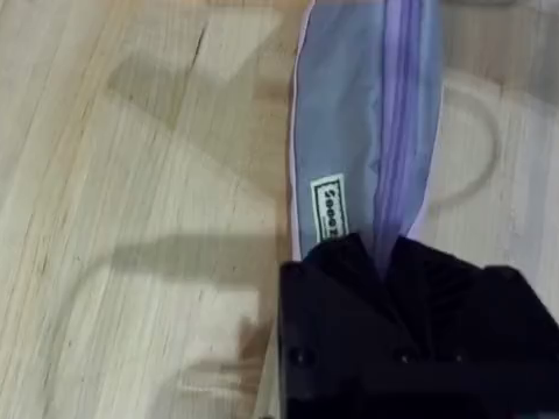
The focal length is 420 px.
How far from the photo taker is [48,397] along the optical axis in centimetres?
24.7

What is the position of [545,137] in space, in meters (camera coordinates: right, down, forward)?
(0.181, -0.049, 0.292)

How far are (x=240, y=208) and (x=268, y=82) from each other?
9.0cm

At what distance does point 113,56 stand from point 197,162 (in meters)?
0.10

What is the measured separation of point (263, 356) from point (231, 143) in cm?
13.7

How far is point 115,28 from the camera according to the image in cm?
29.1

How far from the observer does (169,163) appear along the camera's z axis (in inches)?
10.87

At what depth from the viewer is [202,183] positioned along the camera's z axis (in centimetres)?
27.5

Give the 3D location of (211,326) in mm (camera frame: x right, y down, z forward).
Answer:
(-42, 72, 259)

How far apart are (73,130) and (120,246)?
0.273 feet

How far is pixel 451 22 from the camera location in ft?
1.00

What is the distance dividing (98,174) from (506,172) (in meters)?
0.27

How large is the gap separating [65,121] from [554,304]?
33.7cm

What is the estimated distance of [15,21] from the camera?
288 millimetres

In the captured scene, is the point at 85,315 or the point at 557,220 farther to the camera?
the point at 557,220

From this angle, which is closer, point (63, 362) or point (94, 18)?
point (63, 362)

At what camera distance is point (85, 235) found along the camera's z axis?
0.27 meters

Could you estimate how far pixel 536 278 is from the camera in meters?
0.28

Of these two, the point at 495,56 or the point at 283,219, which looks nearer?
the point at 283,219

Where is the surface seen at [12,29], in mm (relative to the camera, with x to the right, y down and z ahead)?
(-183, -123, 287)

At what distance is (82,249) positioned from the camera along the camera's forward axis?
0.865 feet
